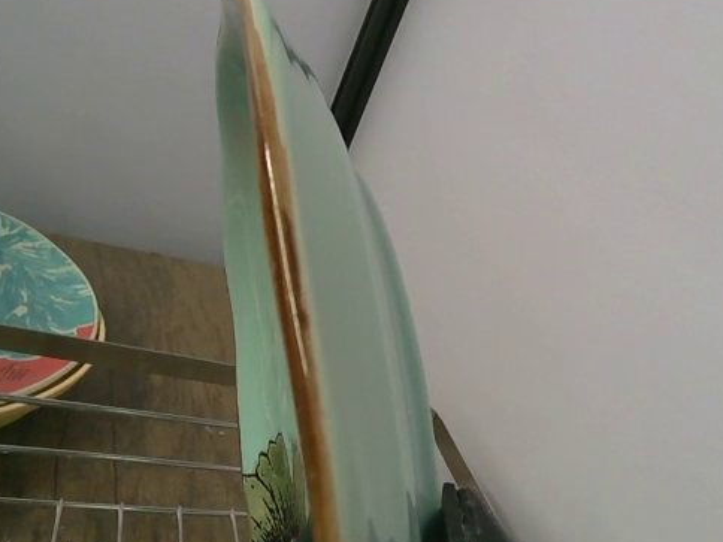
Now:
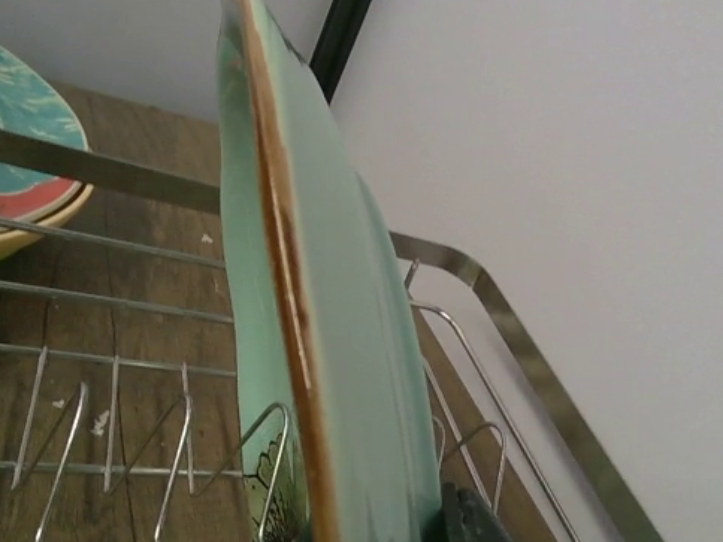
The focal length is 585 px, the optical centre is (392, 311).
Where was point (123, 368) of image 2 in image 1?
[126, 514]
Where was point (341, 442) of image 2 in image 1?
on the gripper
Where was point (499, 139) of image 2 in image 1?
[454, 285]
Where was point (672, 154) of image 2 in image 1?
[588, 310]
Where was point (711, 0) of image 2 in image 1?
[607, 189]
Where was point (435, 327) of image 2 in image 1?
hidden
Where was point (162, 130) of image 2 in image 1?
[160, 275]
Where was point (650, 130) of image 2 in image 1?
[570, 289]
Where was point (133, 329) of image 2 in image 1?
[133, 472]
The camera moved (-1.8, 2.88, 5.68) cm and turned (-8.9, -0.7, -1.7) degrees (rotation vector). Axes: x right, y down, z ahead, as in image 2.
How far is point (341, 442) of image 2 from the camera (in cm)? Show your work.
Same point in image 1: it moves with the camera, so can't triangulate
Depth ≈ 6.5 cm
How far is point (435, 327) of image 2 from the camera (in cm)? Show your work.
Same point in image 1: hidden, so can't triangulate
Depth ≈ 45.3 cm
